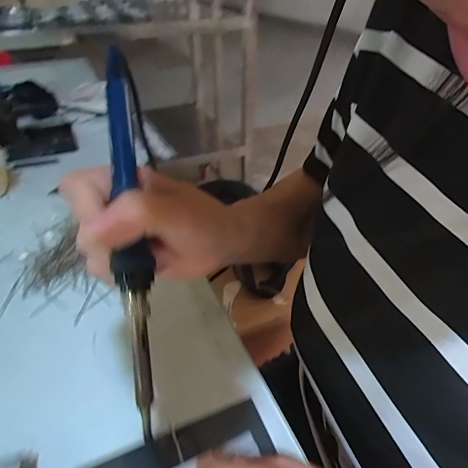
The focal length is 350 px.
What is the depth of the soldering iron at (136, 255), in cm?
18.4
